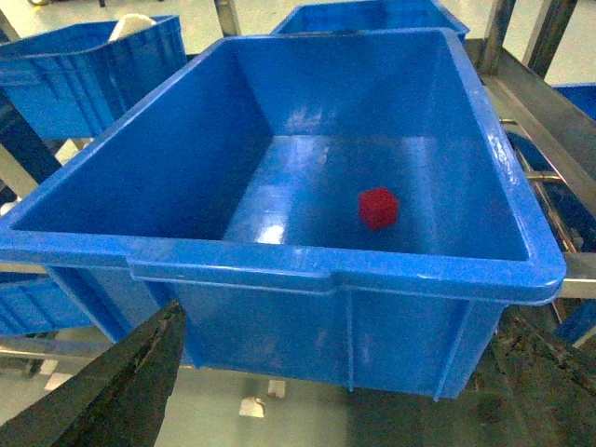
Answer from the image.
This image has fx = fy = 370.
measured depth of the big blue bin at pixel (x=278, y=270) (cm) = 19.5
direct distance the big blue bin at pixel (x=278, y=270)–the point at (x=87, y=172) (cm) = 21.5
Euclidean distance the point at (x=290, y=167) to the point at (x=376, y=311) (cm) = 41.5
straight-line distance the point at (x=534, y=277) to the point at (x=369, y=333) (cm) = 10.4
